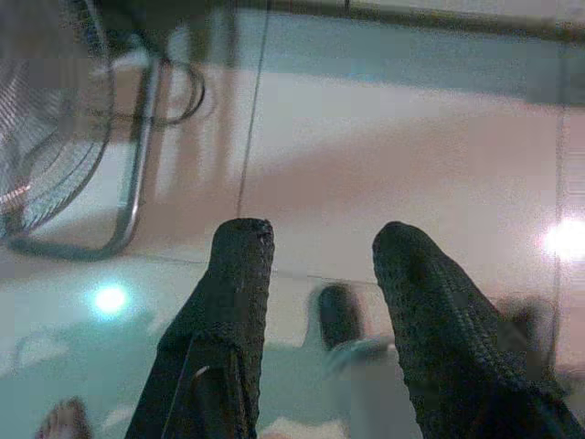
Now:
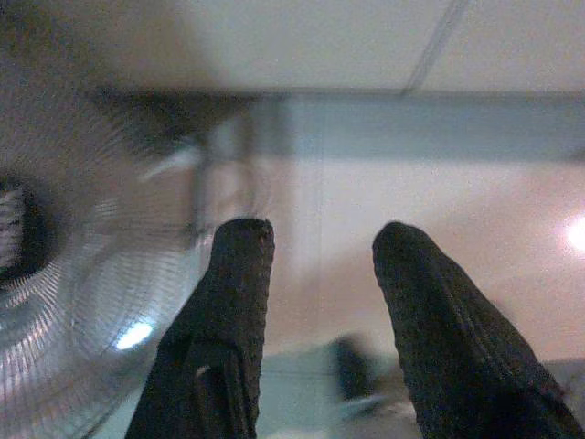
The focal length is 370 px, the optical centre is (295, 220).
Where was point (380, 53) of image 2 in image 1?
out of view
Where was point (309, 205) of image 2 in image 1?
[249, 112]
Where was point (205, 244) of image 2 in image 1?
[146, 138]
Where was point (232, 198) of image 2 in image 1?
[177, 99]
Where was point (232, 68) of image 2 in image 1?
out of view
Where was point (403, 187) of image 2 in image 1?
[340, 104]
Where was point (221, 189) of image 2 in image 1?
[168, 91]
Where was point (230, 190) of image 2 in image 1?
[176, 92]
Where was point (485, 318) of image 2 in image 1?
on the gripper
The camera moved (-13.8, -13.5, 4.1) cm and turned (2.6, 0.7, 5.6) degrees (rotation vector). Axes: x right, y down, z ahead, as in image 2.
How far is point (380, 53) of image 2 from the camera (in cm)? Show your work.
Match in image 1: out of view, so can't triangulate
Estimated depth: about 44.6 cm
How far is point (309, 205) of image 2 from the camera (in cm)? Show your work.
Match in image 1: (249, 112)
Lens distortion: small
With the camera's turn undone = (249, 112) rotated by (-2.6, -0.7, -5.6) degrees = (236, 135)
Shift in x = 236 - 309 = -73 px
Pixels from centre = 236 - 295 = -59 px
Depth = (focal length * move right - pixels from centre * move ahead) / shift = (370 * (-13.8) - (-59) * 4.1) / (-73) = (-5106 - (-241.9)) / (-73) = -4864.1 / (-73) = 66.6 cm
